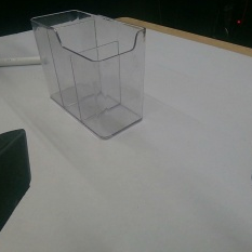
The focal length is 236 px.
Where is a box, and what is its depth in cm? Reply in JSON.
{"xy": [95, 72], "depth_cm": 20.0}
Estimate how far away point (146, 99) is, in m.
0.312
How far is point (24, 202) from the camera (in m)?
0.188
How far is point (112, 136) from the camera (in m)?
0.251
